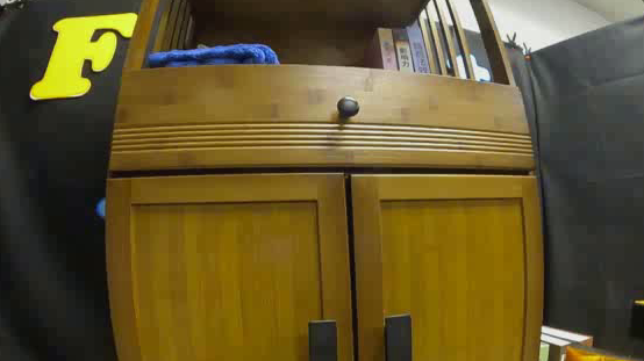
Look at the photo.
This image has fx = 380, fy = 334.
Q: Camera distance of the dark vertical handle at pixel (x=323, y=355)? (in inches) Roughly is fine. Number only.
A: 14
Q: Camera distance of the wooden shoe cabinet at pixel (x=327, y=137)? (in inches) Roughly is fine. Number only.
A: 17
Q: Camera distance of the blue cloth at pixel (x=210, y=57)? (in inches) Roughly is fine. Number only.
A: 20
Q: Camera distance of the spot at (x=446, y=79)? (in inches) Roughly is fine. Number only.
A: 19
Q: Camera distance of the spot at (x=214, y=65)? (in inches) Roughly is fine. Number only.
A: 18
Q: Camera distance of the spot at (x=298, y=0)? (in inches) Roughly is fine. Number only.
A: 33
Q: does the spot at (x=326, y=231) sit closer to the lens than the spot at (x=7, y=219) does
(yes/no)
A: Yes
